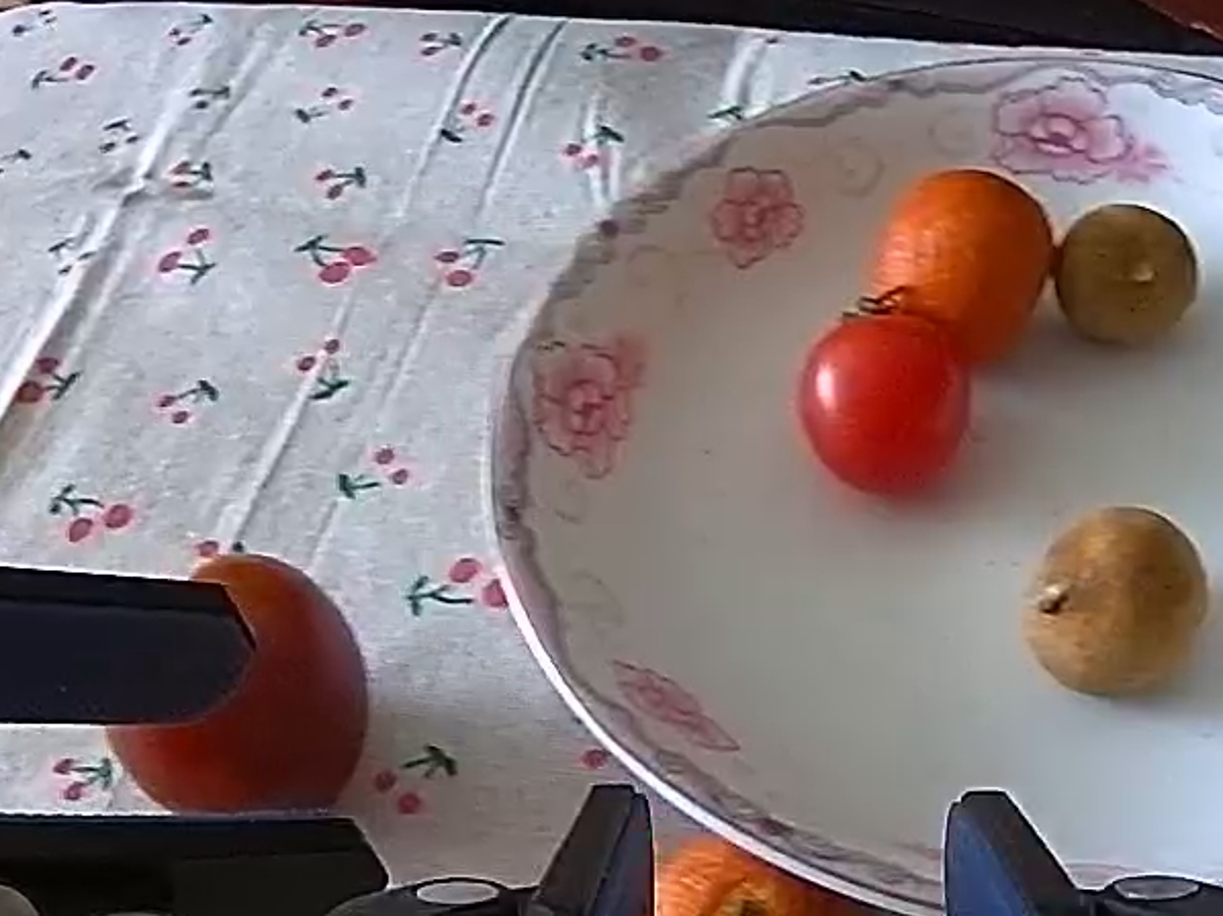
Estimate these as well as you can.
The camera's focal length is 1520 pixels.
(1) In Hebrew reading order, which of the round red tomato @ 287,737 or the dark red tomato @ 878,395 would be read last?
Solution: The round red tomato
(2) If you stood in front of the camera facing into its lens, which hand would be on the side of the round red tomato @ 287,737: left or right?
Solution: Right
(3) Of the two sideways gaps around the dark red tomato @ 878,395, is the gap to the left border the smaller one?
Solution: No
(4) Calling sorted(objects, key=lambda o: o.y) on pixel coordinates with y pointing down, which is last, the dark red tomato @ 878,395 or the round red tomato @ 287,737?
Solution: The round red tomato
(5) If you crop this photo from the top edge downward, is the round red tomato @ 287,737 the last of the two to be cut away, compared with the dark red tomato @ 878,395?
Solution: Yes
